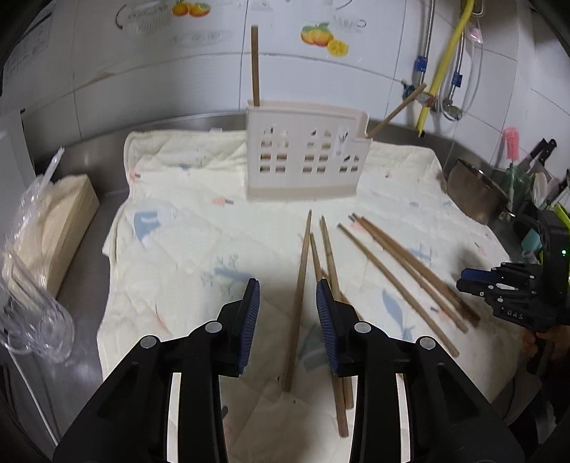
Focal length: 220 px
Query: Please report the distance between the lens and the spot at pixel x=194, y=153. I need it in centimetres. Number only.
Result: 32.7
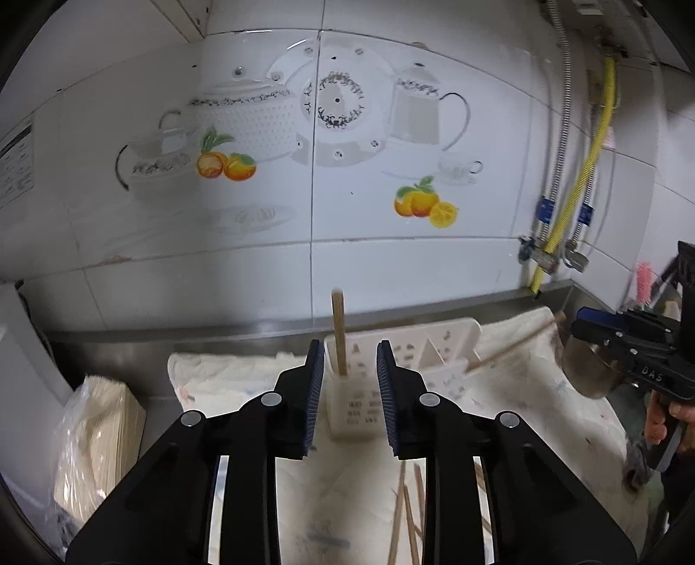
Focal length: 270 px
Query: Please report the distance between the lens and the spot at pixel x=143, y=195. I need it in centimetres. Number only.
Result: 21.9
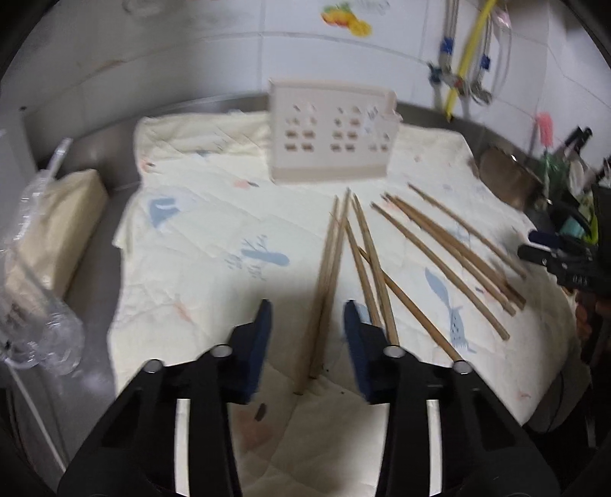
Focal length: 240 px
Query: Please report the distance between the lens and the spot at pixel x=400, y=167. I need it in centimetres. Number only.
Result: 40.5
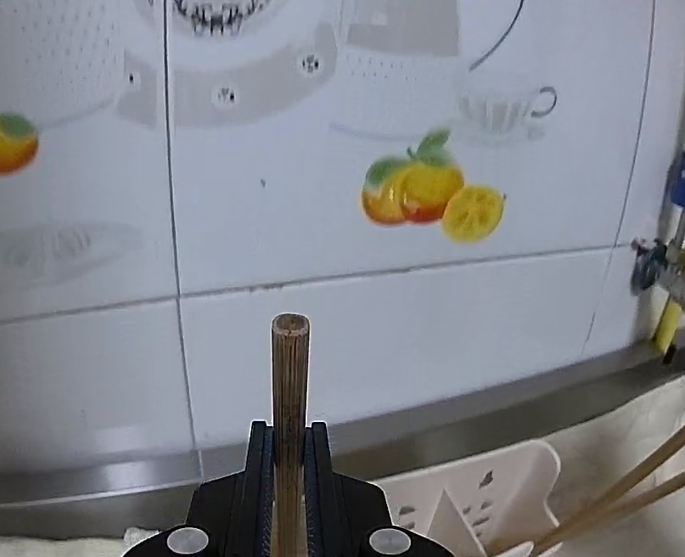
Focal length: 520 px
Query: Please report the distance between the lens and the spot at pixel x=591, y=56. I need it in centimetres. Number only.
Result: 29.3
